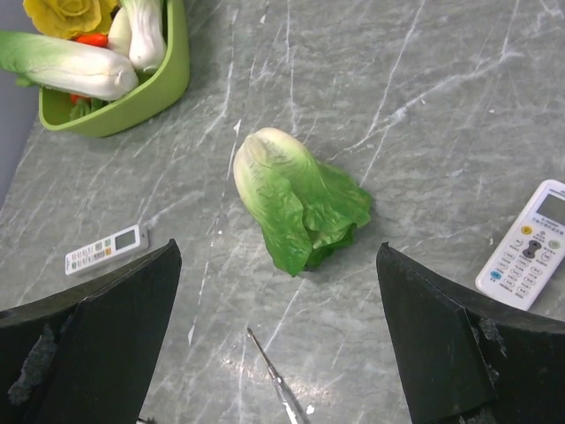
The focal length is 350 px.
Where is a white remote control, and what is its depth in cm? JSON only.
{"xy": [130, 240], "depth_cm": 51.0}
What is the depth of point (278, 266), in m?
0.415
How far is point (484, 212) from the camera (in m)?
0.370
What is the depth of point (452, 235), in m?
0.375
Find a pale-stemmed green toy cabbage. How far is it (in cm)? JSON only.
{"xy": [306, 205], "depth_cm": 34.5}
